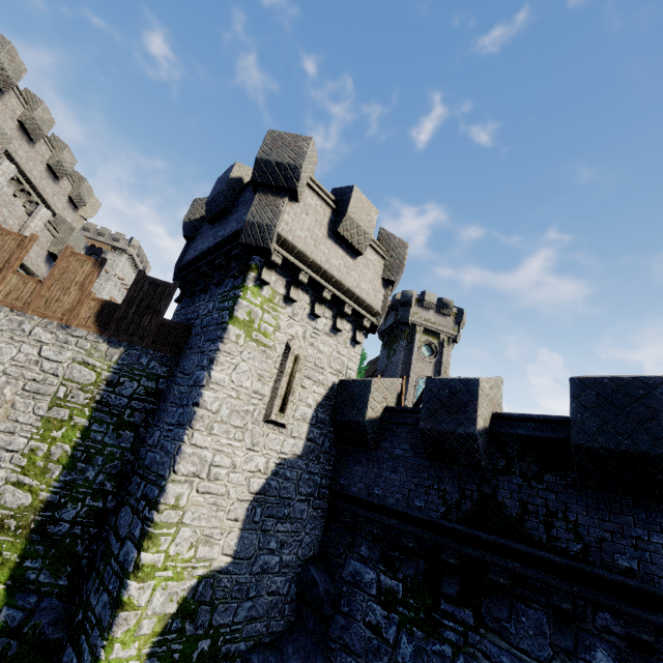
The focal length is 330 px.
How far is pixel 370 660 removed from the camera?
24.9 feet

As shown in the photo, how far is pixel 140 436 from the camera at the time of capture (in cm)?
870

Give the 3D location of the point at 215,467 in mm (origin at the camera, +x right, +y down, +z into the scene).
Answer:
(-2623, 3093, 7527)

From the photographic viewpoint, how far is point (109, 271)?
195 ft

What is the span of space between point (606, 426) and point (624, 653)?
349cm

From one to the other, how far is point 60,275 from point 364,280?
8967 mm

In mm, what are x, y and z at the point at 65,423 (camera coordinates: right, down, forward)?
(-6688, 2308, 8344)

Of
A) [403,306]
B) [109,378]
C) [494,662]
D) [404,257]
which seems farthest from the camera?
[403,306]

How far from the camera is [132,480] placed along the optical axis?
26.4 ft

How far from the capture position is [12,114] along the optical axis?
17.5 m

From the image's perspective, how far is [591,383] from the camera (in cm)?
596

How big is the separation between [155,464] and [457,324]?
34109mm

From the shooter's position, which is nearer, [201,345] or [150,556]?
[150,556]

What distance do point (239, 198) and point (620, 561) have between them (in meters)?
12.2

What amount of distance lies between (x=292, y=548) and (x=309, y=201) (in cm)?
965

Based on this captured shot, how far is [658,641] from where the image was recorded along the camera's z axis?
16.6ft

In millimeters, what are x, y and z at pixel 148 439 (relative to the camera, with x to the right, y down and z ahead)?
(-4649, 2753, 8430)

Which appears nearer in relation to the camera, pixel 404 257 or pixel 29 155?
pixel 404 257

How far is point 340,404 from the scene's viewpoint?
9914mm

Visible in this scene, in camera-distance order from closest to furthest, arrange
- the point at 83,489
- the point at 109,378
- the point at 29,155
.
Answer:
1. the point at 83,489
2. the point at 109,378
3. the point at 29,155

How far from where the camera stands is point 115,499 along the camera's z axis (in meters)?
8.15

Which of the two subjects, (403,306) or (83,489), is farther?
(403,306)

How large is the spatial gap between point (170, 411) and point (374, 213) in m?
8.66
